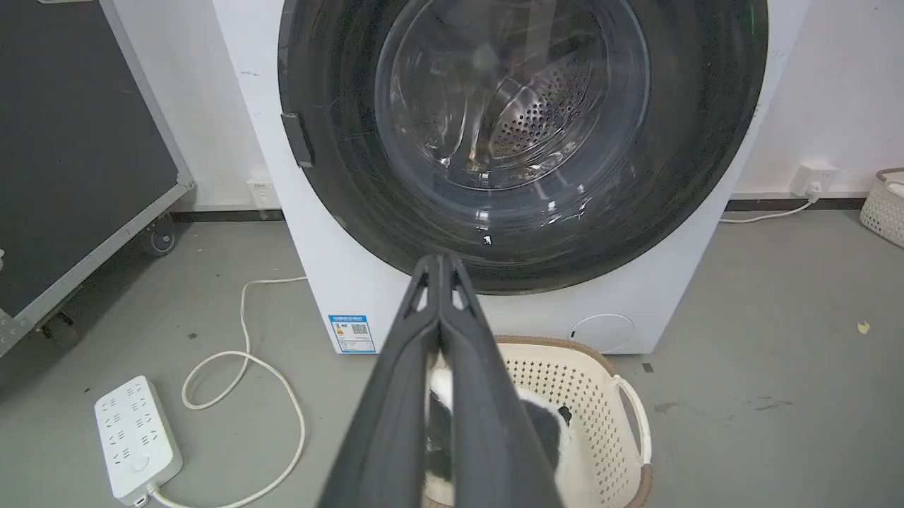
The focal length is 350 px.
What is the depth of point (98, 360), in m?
0.738
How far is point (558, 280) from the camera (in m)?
0.476
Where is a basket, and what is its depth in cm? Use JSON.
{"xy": [556, 367], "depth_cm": 55.0}
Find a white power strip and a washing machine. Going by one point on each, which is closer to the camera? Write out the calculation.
White power strip: at (143, 456), depth ≈ 53.9 cm
Washing machine: at (513, 132), depth ≈ 44.7 cm
Comparison: 44.7 < 53.9
Closer to the camera: washing machine
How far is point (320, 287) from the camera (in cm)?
56.6
